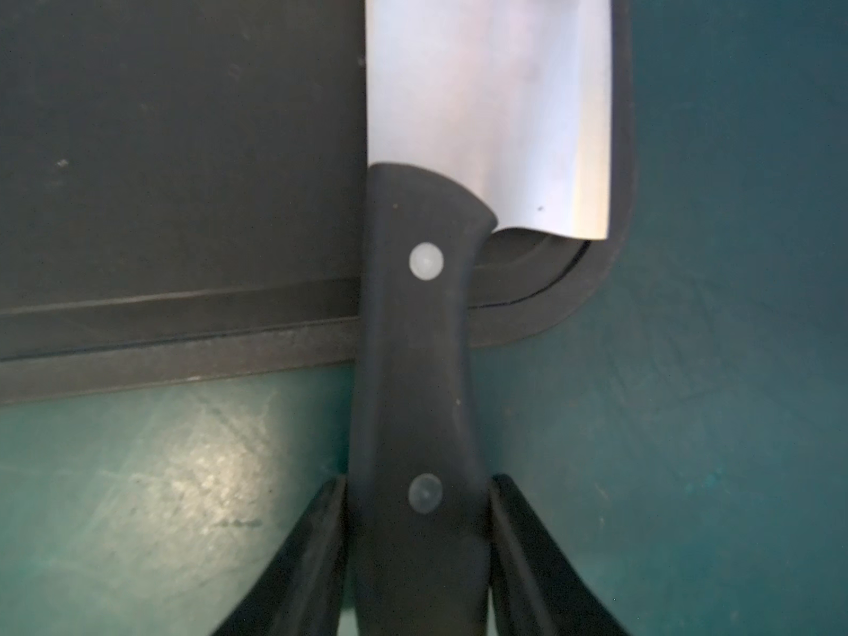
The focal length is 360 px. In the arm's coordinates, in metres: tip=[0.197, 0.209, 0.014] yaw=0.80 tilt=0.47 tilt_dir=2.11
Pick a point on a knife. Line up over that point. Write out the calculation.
Knife: pixel (488, 109)
Going straight down, the gripper lands at: (408, 510)
Error right in the image: about 0.022 m
Error up in the image: about 0.102 m
Image right, in the arm's axes = (cos(yaw), sin(yaw)) = (cos(0.80), sin(0.80)) = (0.697, 0.717)
Image up, in the arm's axes = (-sin(yaw), cos(yaw)) = (-0.717, 0.697)
Move = error right * image right + error up * image up = 0.022 * (0.697, 0.717) + 0.102 * (-0.717, 0.697) = (-0.058, 0.087) m
New position = tip + move = (0.197, 0.209) + (-0.058, 0.087) = (0.139, 0.296) m
Length of the move = sqrt((-0.058)^2 + 0.087^2) = 0.105 m
Already lined up (within 0.02 m)? 0.105 >= 0.02, so no
